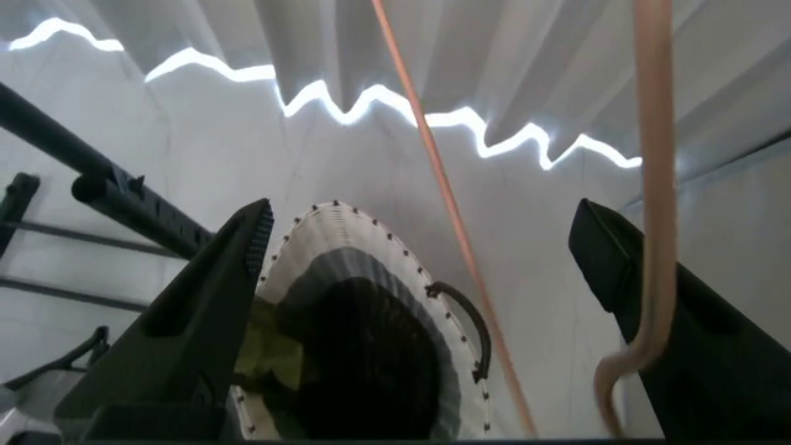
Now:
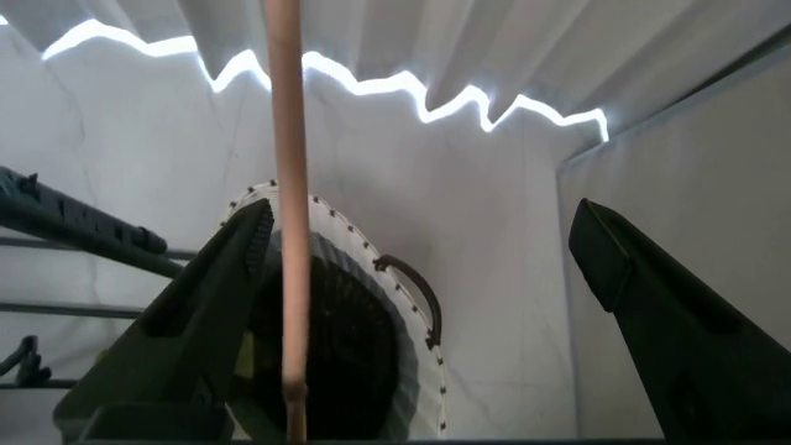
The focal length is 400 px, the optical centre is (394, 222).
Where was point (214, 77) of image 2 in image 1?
[287, 103]
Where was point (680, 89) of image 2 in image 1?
[760, 137]
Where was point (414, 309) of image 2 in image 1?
[463, 339]
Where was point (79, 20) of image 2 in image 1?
[179, 48]
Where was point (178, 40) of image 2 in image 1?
[260, 68]
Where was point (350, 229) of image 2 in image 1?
[405, 253]
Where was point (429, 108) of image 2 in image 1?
[488, 143]
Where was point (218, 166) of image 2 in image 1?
[282, 185]
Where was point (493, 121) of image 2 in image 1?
[553, 160]
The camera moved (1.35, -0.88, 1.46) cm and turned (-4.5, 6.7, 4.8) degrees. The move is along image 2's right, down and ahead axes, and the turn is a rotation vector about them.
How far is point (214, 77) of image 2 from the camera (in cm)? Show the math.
Same point in image 1: (287, 103)
Lens distortion: small
Without the rotation = (287, 103) rotated by (4.5, -6.7, -4.8) degrees = (220, 74)
Disparity in x = 220 - 214 = 6 px, too small to triangulate
Depth by eye: about 105.9 cm
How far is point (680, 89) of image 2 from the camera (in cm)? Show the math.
Same point in image 1: (760, 137)
Lens distortion: small
Without the rotation = (760, 137) rotated by (4.5, -6.7, -4.8) degrees = (680, 86)
Disparity in y = 86 - 89 = -3 px, too small to triangulate
Depth by eye: about 95.0 cm
